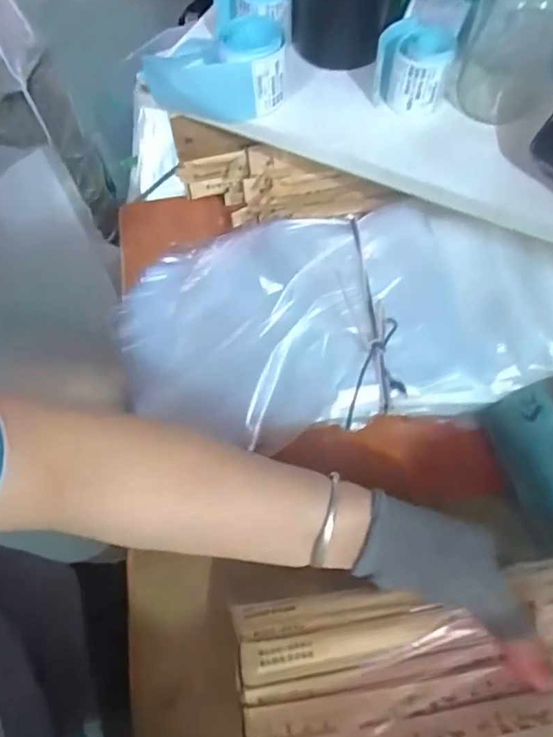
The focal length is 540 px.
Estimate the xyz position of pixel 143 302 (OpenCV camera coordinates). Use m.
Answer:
(-0.135, -0.067, 0.546)

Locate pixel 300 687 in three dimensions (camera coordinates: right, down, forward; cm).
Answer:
(1.5, 19.1, 32.3)

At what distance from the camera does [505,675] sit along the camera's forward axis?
0.306 m

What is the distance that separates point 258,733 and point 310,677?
0.043 metres

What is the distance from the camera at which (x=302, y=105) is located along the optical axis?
494 mm

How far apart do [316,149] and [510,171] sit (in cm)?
16.6

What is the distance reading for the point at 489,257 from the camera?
50.4 centimetres

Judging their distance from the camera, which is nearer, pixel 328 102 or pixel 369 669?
pixel 369 669

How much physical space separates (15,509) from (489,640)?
28.0 centimetres

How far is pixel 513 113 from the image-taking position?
471 millimetres

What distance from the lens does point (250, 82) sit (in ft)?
1.510

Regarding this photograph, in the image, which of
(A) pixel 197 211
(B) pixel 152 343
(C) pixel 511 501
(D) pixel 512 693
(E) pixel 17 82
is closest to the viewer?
(D) pixel 512 693

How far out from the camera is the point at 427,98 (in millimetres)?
472

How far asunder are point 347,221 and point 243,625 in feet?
1.207

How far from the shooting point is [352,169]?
1.575ft

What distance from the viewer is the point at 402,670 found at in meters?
0.316

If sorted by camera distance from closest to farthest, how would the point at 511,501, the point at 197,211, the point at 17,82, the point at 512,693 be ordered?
the point at 512,693 → the point at 511,501 → the point at 197,211 → the point at 17,82

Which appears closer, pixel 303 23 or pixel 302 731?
pixel 302 731

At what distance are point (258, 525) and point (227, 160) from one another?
395mm

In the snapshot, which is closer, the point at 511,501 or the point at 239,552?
the point at 239,552

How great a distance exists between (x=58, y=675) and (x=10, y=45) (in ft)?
2.693

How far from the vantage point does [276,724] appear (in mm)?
319

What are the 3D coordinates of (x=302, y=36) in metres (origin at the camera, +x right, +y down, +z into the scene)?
(0.024, -0.314, 0.514)
